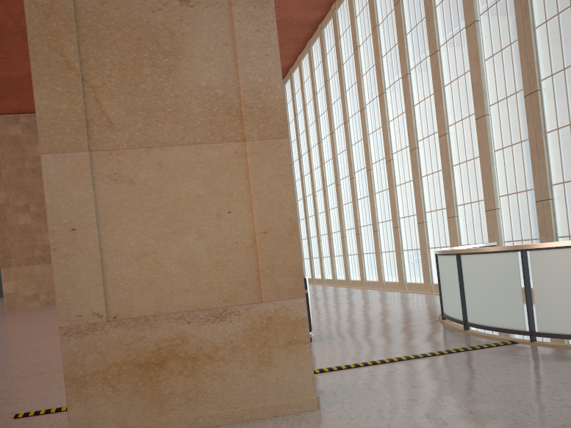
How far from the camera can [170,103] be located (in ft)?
27.0

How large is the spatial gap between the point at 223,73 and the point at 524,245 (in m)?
6.24

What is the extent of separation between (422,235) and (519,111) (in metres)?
9.59

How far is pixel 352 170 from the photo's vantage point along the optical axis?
132 ft

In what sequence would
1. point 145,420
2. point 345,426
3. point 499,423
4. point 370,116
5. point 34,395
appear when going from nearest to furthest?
point 499,423 → point 345,426 → point 145,420 → point 34,395 → point 370,116

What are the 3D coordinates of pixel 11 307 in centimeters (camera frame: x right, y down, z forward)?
(-2430, 837, 5800)

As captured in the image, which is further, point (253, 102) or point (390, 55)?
point (390, 55)

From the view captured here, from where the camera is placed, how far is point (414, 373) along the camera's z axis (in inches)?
388

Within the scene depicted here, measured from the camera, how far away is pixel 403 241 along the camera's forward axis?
3332 centimetres

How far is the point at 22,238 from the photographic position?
5870cm

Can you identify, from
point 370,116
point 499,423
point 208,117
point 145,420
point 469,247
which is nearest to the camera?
point 499,423

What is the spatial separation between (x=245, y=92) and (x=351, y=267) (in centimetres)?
3494

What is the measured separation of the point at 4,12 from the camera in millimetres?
37696

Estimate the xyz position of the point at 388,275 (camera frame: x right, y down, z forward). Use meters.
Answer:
(5.73, 3.44, 35.91)

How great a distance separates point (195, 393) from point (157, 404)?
0.47 m

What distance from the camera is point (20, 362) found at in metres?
17.0

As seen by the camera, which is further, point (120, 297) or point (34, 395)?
point (34, 395)

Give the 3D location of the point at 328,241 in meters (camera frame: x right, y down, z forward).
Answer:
(3.15, 2.03, 47.07)

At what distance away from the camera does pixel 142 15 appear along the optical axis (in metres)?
8.26

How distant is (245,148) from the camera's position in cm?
837

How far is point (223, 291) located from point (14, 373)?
361 inches

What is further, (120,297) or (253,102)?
(253,102)

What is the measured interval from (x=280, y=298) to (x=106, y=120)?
306 cm
